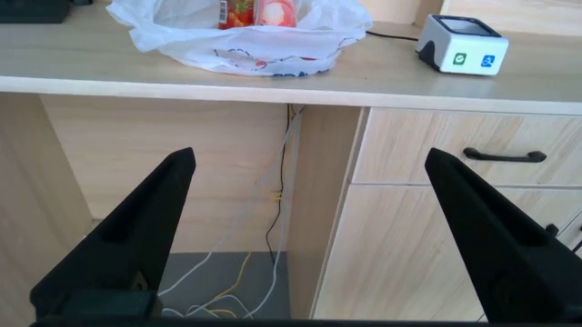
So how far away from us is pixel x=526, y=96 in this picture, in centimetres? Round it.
about 42 centimetres
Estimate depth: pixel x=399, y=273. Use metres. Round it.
about 0.65 metres
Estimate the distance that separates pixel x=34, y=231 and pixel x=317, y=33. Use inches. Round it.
about 37 inches
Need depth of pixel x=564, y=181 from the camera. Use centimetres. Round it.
about 54 centimetres
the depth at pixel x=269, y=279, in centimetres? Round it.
about 116 centimetres
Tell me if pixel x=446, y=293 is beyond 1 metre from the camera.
no
